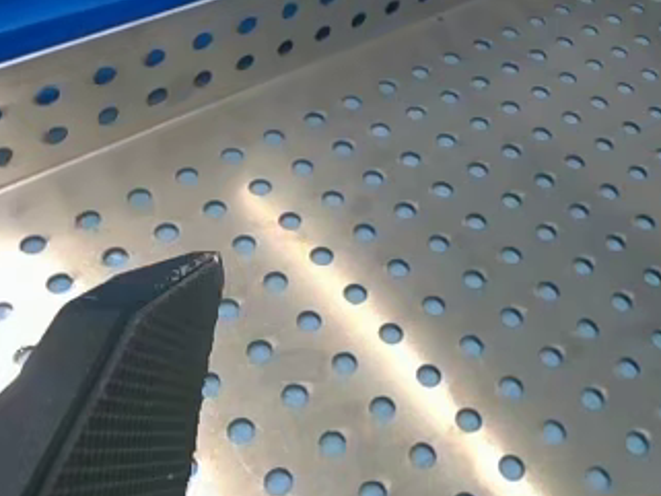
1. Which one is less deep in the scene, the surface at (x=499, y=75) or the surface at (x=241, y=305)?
surface at (x=241, y=305)
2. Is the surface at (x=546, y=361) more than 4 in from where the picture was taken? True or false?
true
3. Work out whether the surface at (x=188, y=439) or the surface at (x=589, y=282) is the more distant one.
surface at (x=589, y=282)
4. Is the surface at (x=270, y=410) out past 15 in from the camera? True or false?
false
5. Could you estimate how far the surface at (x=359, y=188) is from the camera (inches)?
10.2
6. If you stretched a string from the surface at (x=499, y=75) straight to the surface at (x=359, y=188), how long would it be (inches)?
3.1
